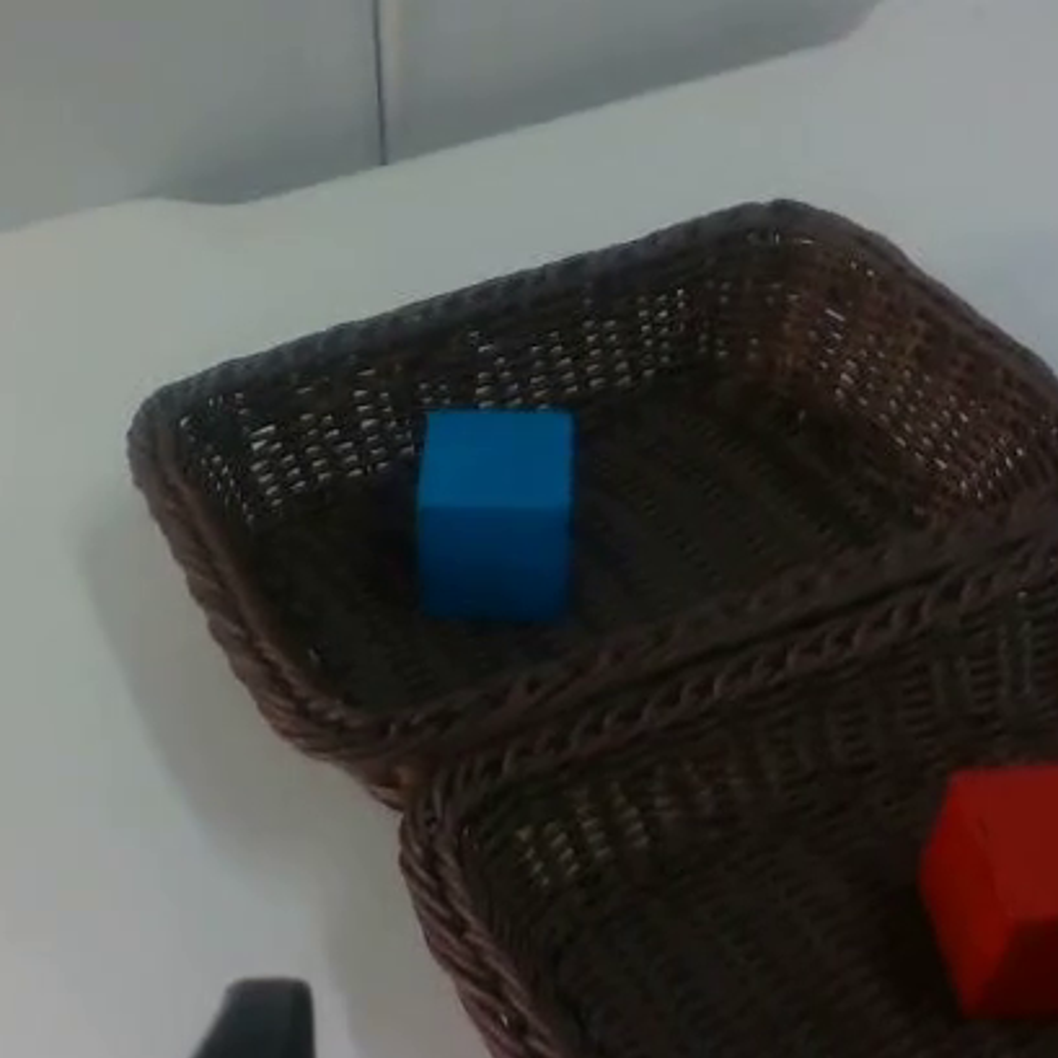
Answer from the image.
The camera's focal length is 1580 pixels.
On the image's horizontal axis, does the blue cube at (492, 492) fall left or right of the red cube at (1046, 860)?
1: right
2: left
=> 2
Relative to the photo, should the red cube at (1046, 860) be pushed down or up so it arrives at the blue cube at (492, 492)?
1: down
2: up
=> 2
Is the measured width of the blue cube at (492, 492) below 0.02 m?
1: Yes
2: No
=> 2
